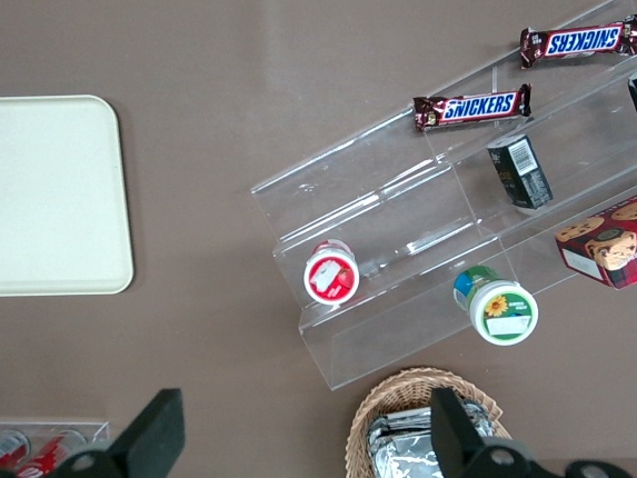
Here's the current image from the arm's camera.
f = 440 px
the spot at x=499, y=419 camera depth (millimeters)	590
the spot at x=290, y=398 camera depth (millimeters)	622
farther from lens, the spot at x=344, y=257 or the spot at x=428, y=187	spot at x=428, y=187
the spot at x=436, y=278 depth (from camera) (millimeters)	567
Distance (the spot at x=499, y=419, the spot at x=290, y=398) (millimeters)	288
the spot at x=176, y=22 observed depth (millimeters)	544
